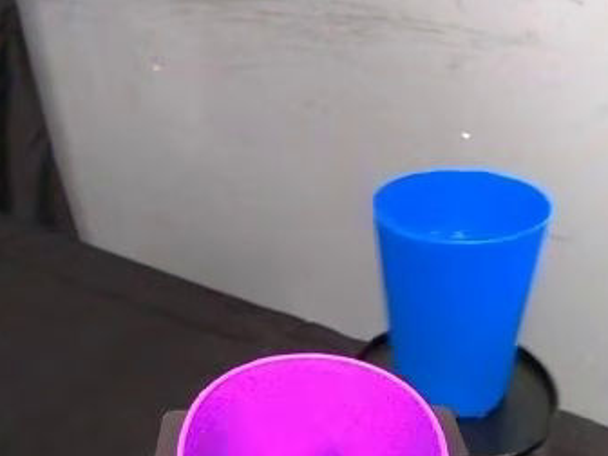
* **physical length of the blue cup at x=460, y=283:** 9.6 centimeters.
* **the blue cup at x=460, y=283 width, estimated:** 5.0 centimeters.
